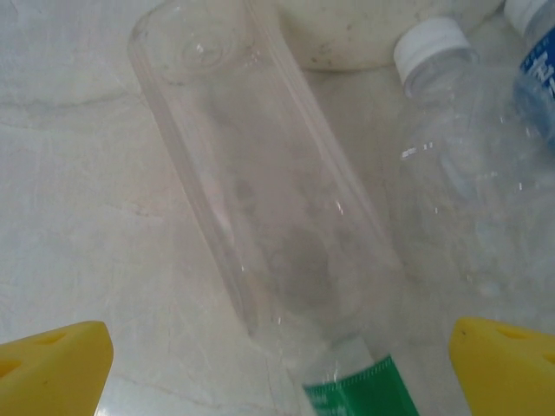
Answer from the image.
What's the distance to the spot at (428, 25) from the camera position? Use m. Reply in plain English. Seen from the camera, the spot at (428, 25) lies at a depth of 0.150m.
From where the camera sits, does the white-capped bottle at (451, 156) lie nearer than the blue-labelled bottle at (539, 78)? no
Is the gap between the camera and the spot at (186, 116) smaller than 0.12m? no
Compare the depth of the spot at (437, 248) and the spot at (79, 264); which is closer to the camera? Reply in plain English. Looking at the spot at (437, 248) and the spot at (79, 264), the camera sits closer to the spot at (437, 248).
